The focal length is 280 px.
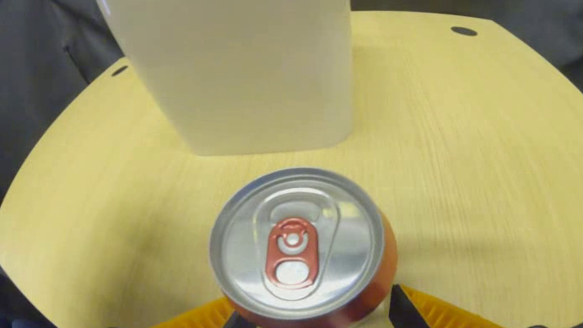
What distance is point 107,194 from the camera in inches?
10.84

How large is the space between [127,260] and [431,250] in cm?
26.4

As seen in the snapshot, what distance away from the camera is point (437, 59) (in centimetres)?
32.8

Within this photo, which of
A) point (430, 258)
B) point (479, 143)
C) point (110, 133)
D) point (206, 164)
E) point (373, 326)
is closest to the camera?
point (373, 326)

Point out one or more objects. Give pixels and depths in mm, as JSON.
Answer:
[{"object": "pop can", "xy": [303, 250], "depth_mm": 90}, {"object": "garbage bin", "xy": [238, 24], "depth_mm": 159}]

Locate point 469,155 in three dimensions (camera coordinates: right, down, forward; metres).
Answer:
(0.161, -0.011, 0.207)

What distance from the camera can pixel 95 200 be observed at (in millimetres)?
275

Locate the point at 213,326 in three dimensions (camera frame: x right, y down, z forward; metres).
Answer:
(-0.037, 0.080, 0.095)

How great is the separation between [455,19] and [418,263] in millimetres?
614

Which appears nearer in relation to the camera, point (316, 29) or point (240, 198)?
point (240, 198)

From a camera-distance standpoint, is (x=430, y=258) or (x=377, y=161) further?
(x=377, y=161)

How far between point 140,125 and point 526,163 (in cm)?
48.7

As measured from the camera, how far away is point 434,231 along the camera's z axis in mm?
171

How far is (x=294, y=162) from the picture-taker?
24.9 centimetres

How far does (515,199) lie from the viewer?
0.165 metres

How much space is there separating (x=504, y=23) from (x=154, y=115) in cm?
80.1

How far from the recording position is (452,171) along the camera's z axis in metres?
0.201

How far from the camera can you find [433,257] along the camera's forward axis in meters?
0.158
